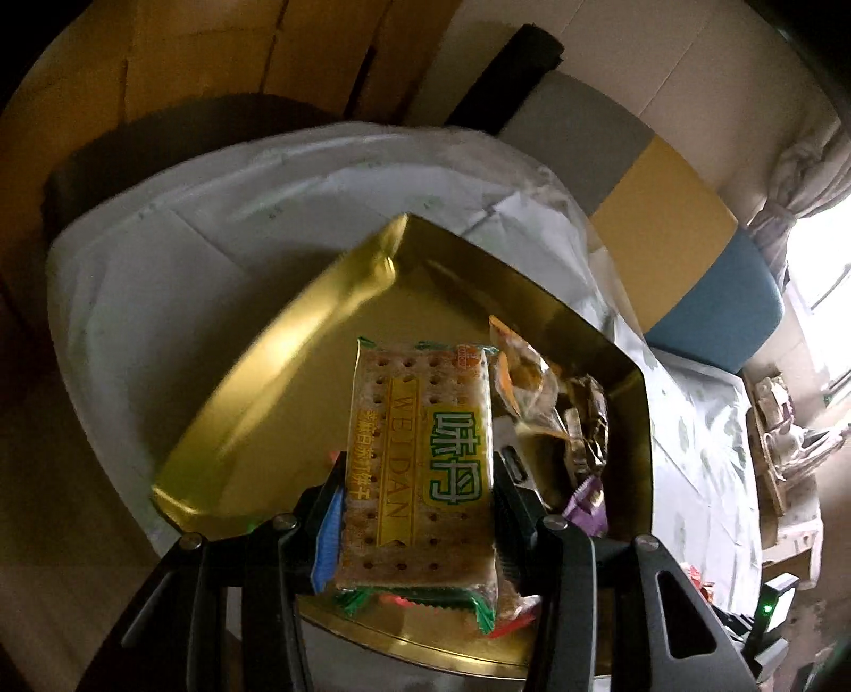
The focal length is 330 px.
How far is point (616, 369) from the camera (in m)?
0.279
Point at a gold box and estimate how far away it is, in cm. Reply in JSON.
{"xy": [277, 373], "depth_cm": 19.1}
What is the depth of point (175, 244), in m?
0.210
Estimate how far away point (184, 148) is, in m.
0.326
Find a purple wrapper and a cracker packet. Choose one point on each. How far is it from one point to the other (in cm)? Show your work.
Purple wrapper: at (588, 506), depth ≈ 18.2 cm
Cracker packet: at (420, 469), depth ≈ 9.8 cm
Difference across the image ≈ 12.6 cm
Depth difference = 18.2 - 9.8 = 8.4 cm
Straight-line distance = sqrt(difference across the image^2 + depth difference^2) = sqrt(12.6^2 + 8.4^2) = 15.1 cm
